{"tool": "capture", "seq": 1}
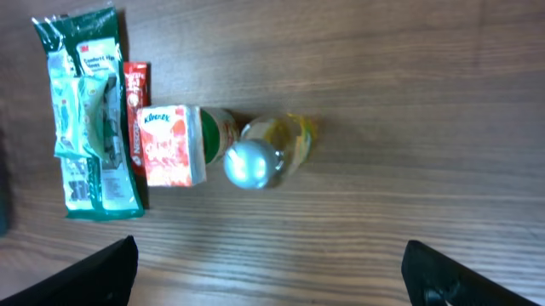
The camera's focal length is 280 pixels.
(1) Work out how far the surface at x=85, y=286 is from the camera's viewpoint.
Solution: ~6.9 centimeters
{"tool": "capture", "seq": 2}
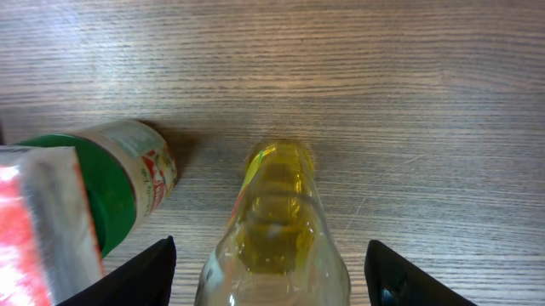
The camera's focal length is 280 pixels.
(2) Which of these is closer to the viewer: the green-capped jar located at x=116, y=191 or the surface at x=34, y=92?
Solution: the green-capped jar located at x=116, y=191
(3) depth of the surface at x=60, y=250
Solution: ~9.9 centimeters
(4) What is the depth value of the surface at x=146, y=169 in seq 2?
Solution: ~15.4 centimeters
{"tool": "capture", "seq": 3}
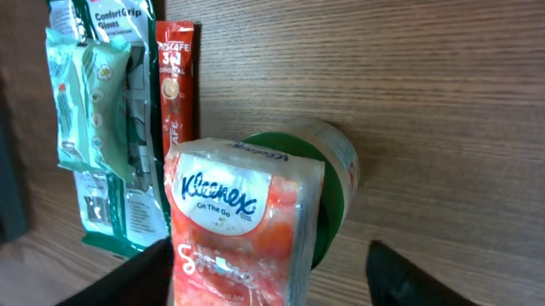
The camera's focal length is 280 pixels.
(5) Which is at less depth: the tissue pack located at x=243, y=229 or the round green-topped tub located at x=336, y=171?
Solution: the tissue pack
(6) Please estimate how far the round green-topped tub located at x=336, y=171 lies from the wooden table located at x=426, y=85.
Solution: ~7.9 centimeters
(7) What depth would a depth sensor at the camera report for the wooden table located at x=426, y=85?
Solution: ~15.3 centimeters
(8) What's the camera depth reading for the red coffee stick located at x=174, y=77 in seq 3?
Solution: ~21.4 centimeters
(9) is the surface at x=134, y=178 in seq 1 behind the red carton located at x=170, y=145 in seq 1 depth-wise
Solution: yep
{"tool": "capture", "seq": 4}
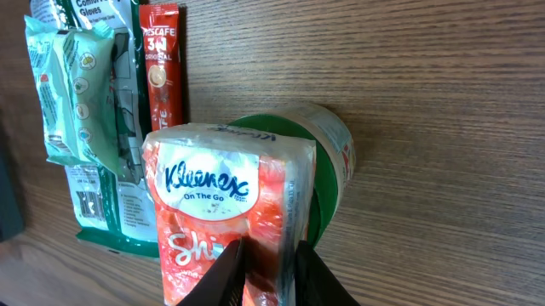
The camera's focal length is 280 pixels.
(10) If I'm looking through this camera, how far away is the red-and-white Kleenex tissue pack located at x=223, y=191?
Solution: ~8.3 centimeters
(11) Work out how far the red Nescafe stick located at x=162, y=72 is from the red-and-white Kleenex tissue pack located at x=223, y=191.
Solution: ~15.7 centimeters
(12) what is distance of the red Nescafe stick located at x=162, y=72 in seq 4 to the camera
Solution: ~20.6 centimeters
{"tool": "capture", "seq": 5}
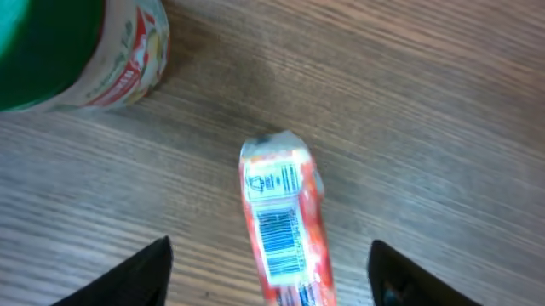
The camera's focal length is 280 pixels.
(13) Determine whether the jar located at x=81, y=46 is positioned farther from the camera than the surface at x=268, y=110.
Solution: nope
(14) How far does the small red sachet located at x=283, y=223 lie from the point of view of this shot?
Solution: ~8.4 centimeters
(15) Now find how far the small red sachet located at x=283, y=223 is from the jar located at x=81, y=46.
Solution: ~7.2 centimeters
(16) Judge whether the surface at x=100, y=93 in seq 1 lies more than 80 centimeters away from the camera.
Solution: nope
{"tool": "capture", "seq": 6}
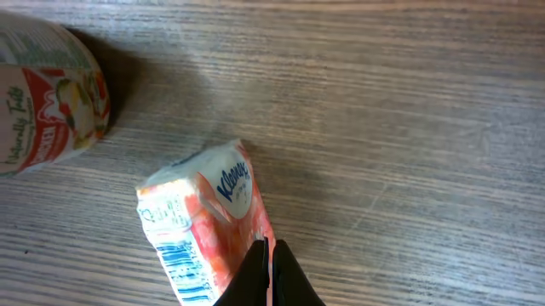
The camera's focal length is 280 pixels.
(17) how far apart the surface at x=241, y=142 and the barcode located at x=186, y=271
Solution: ~6.4 centimeters
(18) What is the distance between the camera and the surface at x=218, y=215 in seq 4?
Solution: ~8.6 centimeters
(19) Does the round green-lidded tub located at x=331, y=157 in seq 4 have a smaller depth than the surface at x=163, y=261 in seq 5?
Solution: nope
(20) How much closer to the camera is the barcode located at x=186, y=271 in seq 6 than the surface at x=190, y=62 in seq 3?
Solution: 12.4 centimeters
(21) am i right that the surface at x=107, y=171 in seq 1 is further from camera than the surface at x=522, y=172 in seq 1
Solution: yep
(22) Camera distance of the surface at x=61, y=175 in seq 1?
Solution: ~44.2 centimeters
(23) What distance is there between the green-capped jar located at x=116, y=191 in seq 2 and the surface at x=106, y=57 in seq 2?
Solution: ~10.6 centimeters
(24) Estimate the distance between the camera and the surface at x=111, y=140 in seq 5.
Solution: ~14.0 centimeters
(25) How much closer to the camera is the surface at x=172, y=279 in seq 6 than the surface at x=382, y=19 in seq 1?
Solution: 19.6 centimeters
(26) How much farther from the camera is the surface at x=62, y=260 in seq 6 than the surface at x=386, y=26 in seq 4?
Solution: 2.4 centimeters
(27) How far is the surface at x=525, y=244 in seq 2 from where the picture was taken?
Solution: ~20.0 centimeters
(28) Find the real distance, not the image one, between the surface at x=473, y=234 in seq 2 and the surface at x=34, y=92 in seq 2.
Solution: ~33.1 centimeters
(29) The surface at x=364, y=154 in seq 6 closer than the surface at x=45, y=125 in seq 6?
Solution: nope
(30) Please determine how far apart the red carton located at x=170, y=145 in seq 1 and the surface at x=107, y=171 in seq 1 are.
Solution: ~21.6 centimeters
